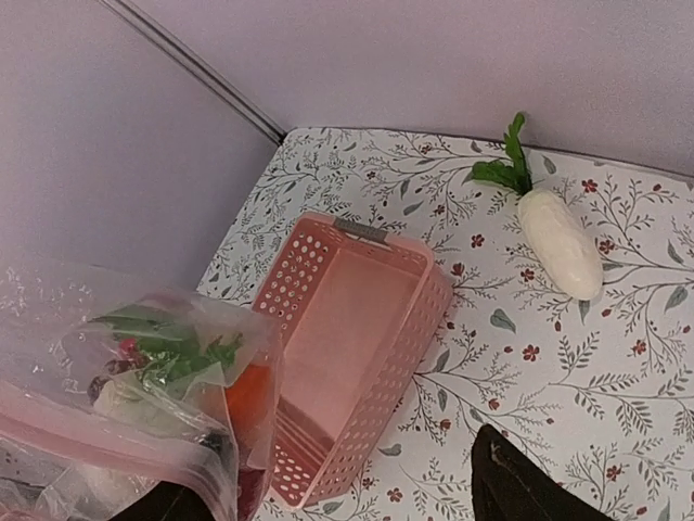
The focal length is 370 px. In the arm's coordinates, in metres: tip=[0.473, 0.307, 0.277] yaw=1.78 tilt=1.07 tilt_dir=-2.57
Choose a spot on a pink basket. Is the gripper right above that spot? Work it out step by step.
Pink basket: pixel (358, 293)
Going straight down, the gripper lands at: (515, 436)
Gap right in the picture ~ -0.166 m
Gap up in the picture ~ 0.194 m
Picture right, in the arm's axes = (cos(yaw), sin(yaw)) = (cos(1.78), sin(1.78)) = (-0.208, 0.978)
Picture up, in the arm's axes = (-sin(yaw), cos(yaw)) = (-0.978, -0.208)
Move = gap right * picture right + gap up * picture up = -0.166 * (-0.208, 0.978) + 0.194 * (-0.978, -0.208) = (-0.155, -0.203) m
New position = tip + move = (0.473, 0.307) + (-0.155, -0.203) = (0.318, 0.104) m
Distance to move = sqrt((-0.155)**2 + (-0.203)**2) = 0.255 m
Lined up (within 0.02 m)? 0.255 >= 0.02, so no
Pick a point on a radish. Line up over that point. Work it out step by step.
Radish: pixel (567, 254)
Going straight down, the gripper lands at: (515, 436)
Gap right in the picture ~ 0.084 m
Gap up in the picture ~ 0.144 m
Picture right, in the arm's axes = (cos(yaw), sin(yaw)) = (cos(1.78), sin(1.78)) = (-0.208, 0.978)
Picture up, in the arm's axes = (-sin(yaw), cos(yaw)) = (-0.978, -0.208)
Move = gap right * picture right + gap up * picture up = 0.084 * (-0.208, 0.978) + 0.144 * (-0.978, -0.208) = (-0.158, 0.052) m
New position = tip + move = (0.473, 0.307) + (-0.158, 0.052) = (0.315, 0.359) m
Distance to move = sqrt((-0.158)**2 + 0.052**2) = 0.166 m
Lined up before the move (within 0.02 m)? 0.166 >= 0.02, so no
